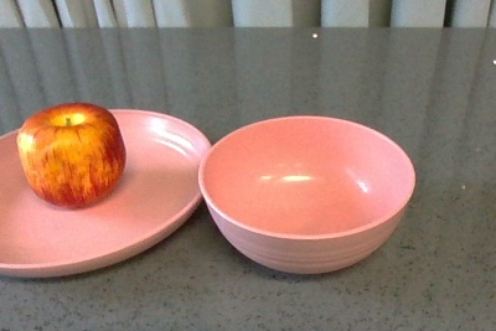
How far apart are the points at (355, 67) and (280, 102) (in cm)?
13.1
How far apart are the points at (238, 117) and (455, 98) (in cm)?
23.4
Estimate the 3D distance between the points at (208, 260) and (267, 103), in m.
0.238
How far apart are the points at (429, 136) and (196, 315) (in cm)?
27.7
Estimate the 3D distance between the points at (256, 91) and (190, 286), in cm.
28.6
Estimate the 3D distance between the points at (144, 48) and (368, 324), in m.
0.522
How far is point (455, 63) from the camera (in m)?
0.605
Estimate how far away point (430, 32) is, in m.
0.679
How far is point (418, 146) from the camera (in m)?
0.428
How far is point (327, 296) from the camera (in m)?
0.292
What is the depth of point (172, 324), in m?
0.274
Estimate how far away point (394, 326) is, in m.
0.272
